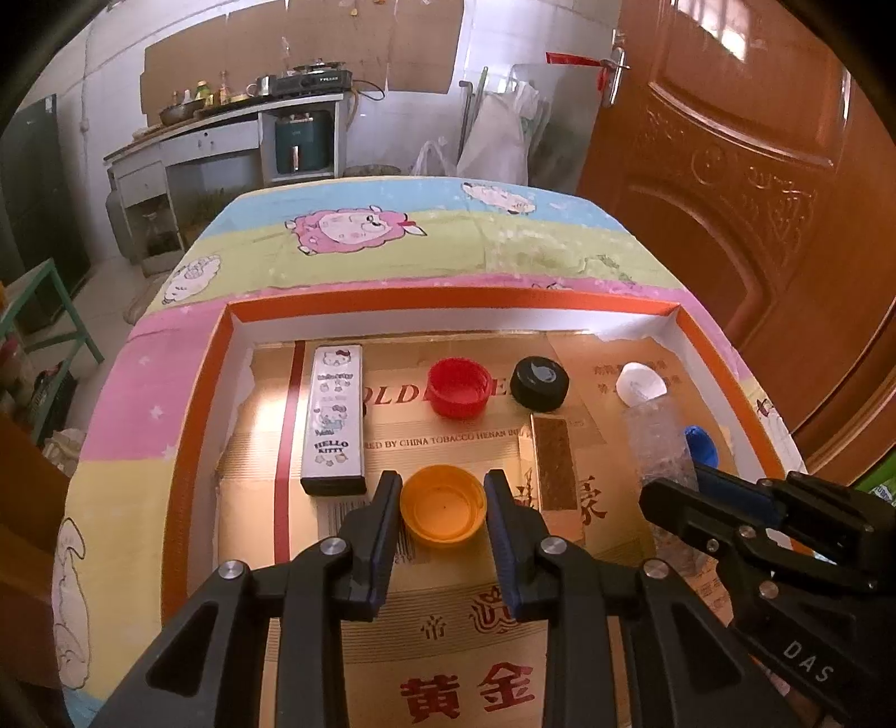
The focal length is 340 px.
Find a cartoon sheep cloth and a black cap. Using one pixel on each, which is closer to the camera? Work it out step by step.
Cartoon sheep cloth: at (325, 231), depth ≈ 27.9 cm
Black cap: at (539, 382), depth ≈ 16.4 cm
Depths: 16.4 < 27.9
Answer: black cap
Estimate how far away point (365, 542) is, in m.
0.082
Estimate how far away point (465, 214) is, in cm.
32.5
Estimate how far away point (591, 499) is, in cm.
13.8
